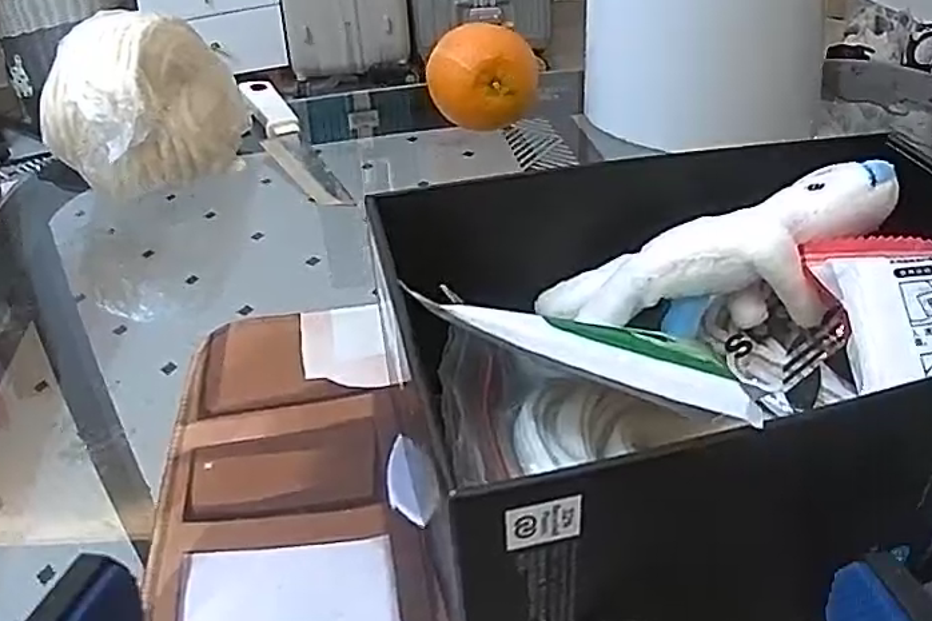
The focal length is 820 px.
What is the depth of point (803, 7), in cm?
40.4
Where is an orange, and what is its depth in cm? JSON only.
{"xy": [481, 70], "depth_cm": 43.0}
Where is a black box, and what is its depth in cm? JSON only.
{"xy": [719, 540], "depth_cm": 14.5}
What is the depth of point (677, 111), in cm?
42.8
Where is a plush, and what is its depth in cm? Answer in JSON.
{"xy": [741, 257], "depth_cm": 20.8}
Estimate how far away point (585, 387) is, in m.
0.168
